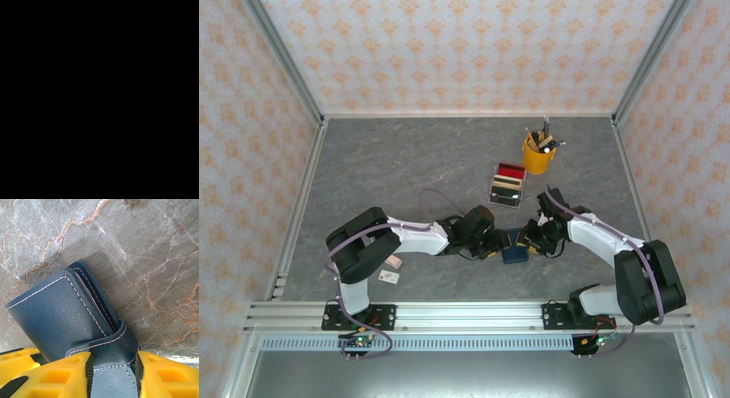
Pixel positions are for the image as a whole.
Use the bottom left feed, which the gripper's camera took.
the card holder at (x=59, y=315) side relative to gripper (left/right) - Left.
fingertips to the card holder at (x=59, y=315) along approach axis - 0.009m.
